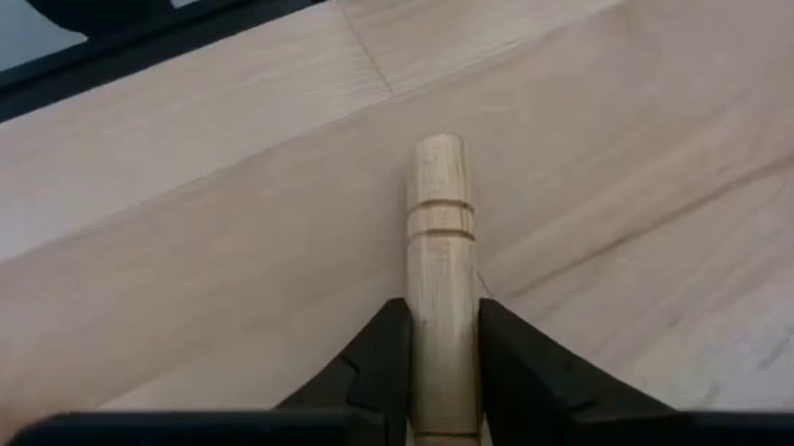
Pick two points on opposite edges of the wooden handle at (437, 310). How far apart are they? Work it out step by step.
Actual size ≈ 1.3 cm
Edges: (413, 311), (477, 310)
Size in pixels = √((477 − 413)² + (311 − 310)²) = 64 px
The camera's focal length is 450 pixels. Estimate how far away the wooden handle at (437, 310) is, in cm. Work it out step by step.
Distance = focal length × actual size / size in pixels = 450 × 1.3 / 64 = 9.1 cm
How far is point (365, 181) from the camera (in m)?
0.105
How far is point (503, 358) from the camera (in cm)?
7.9
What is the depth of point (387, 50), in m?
0.114
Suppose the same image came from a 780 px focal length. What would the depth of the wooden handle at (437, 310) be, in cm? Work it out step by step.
Distance = focal length × actual size / size in pixels = 780 × 1.3 / 64 = 15.8 cm
